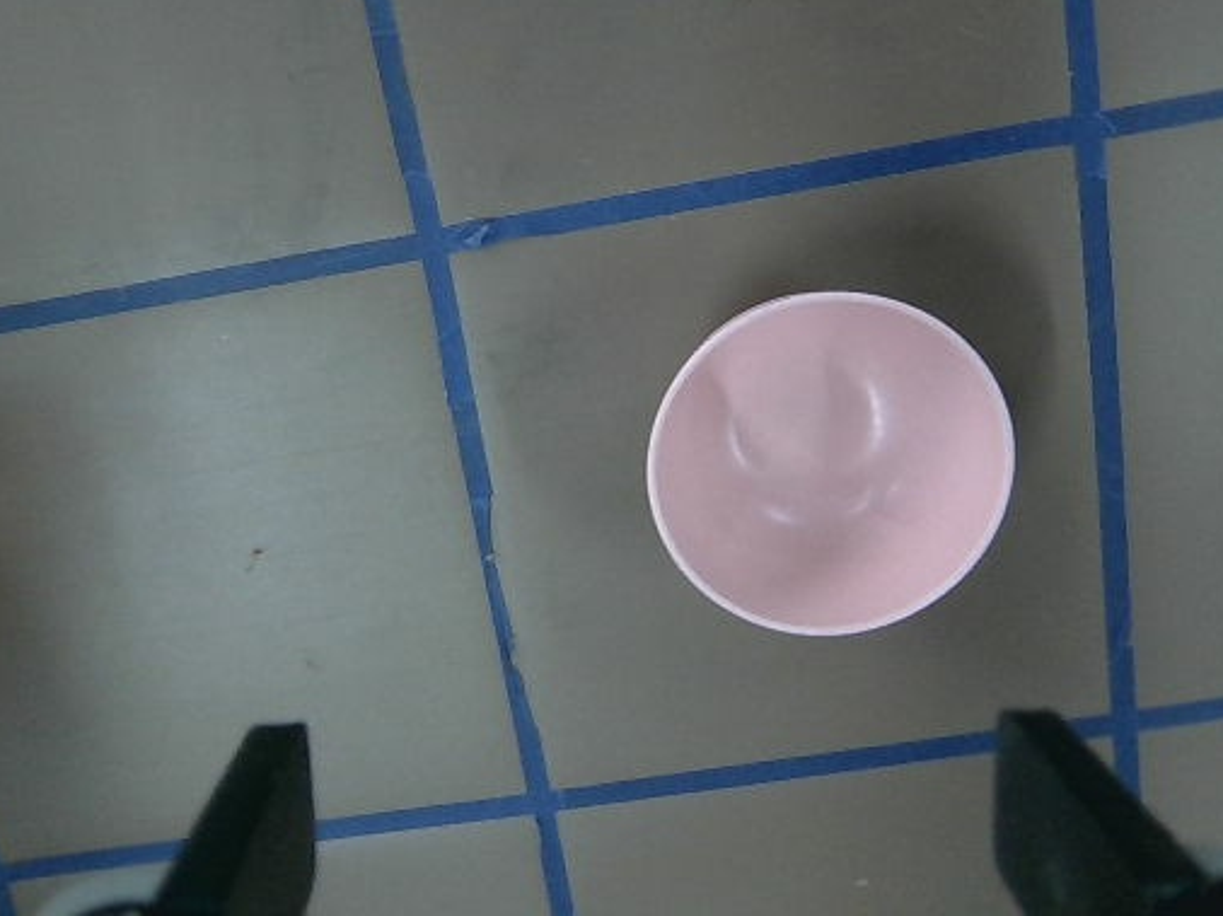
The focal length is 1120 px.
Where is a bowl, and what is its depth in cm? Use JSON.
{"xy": [830, 470], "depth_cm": 41.5}
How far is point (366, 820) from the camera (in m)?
0.467
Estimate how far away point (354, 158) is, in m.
0.399
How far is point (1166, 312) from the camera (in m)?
0.401
